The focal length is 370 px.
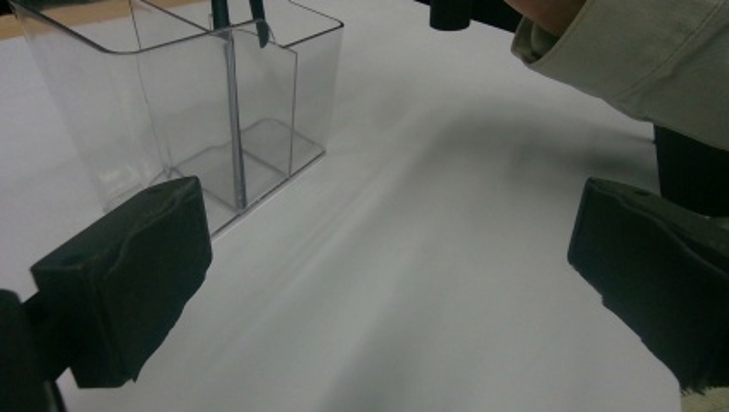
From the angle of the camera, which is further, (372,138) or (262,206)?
(372,138)

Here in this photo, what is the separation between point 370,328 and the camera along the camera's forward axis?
6.72 inches

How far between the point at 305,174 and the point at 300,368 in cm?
12.6

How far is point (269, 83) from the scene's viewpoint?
0.172 metres

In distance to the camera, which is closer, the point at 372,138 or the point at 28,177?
the point at 28,177

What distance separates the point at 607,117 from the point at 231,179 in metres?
0.388

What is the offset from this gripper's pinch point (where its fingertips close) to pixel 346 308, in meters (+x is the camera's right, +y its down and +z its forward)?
(-0.013, 0.053, 0.069)

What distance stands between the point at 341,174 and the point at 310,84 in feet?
0.215

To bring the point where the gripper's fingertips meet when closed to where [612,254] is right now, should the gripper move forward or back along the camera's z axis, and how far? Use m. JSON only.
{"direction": "back", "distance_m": 0.033}

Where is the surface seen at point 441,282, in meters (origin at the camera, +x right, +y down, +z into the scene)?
(0.040, 0.040, 0.196)

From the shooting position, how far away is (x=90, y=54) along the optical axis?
0.371 ft

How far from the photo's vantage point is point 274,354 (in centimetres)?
15.5

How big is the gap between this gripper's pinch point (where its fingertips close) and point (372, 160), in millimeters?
160

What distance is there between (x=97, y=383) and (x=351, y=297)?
13.0cm

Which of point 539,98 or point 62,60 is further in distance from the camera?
point 539,98

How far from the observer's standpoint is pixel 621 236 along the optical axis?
0.072 m

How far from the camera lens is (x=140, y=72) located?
0.117m

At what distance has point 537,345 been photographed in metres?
0.178

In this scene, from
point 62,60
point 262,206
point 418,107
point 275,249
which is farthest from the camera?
point 418,107

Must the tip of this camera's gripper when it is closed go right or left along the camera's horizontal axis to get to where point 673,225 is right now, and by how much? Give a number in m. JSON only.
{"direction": "right", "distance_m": 0.048}

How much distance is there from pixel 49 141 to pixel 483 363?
0.275m

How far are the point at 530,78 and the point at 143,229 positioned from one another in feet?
1.511

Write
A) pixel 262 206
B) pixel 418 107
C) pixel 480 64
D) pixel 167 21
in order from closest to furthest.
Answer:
pixel 167 21, pixel 262 206, pixel 418 107, pixel 480 64

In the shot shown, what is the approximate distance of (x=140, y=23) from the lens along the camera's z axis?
16.2cm

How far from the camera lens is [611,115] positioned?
39.1 centimetres

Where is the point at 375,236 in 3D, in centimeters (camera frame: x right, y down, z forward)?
(0.6, 1.7, 21.3)

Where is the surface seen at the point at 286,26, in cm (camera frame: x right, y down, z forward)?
(-4.6, -10.7, 22.0)
